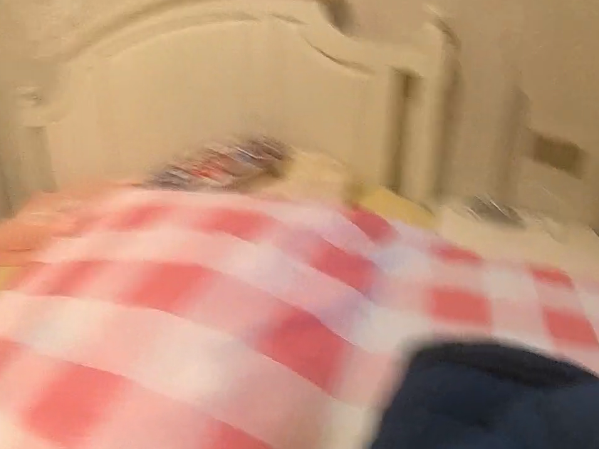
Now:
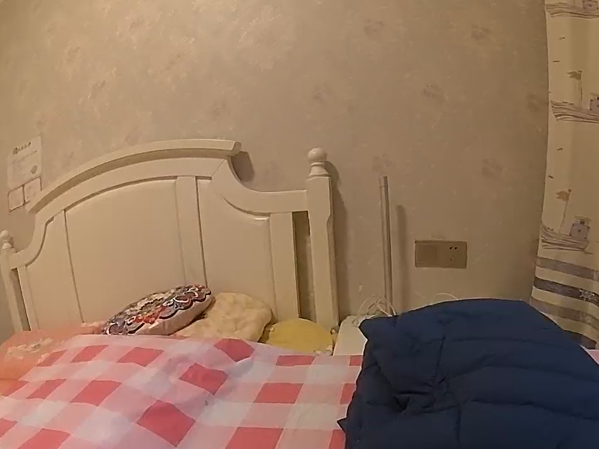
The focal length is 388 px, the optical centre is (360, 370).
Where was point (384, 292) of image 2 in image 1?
[490, 179]
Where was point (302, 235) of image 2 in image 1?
[404, 98]
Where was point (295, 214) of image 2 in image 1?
[398, 73]
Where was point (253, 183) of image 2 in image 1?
[352, 30]
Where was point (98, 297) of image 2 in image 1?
[139, 151]
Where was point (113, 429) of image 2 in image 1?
[218, 364]
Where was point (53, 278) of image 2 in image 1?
[85, 133]
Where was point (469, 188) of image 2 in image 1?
out of view
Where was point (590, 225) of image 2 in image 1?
out of view
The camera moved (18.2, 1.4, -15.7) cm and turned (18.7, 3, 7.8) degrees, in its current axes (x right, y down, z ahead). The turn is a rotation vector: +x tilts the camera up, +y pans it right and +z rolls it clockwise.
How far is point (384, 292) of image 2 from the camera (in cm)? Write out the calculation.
In image 1: (490, 179)
Lens distortion: too large to triangulate
Depth ≈ 130.2 cm
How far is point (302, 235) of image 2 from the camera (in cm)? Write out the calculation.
In image 1: (404, 98)
Lens distortion: too large to triangulate
Depth ≈ 119.8 cm
